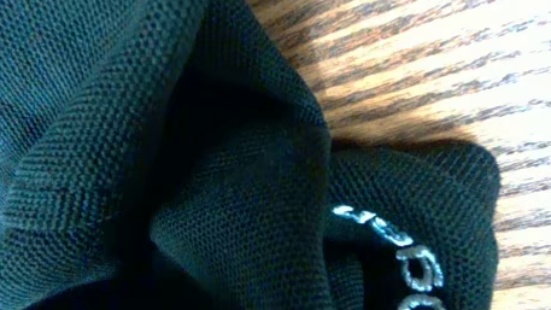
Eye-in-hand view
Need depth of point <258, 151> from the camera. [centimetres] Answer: 6.3 cm
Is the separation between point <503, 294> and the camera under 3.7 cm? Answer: nope
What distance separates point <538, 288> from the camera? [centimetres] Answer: 8.2 cm
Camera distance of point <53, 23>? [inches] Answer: 2.6 in
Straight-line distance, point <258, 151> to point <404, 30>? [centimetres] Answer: 3.0 cm
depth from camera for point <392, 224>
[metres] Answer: 0.061 m
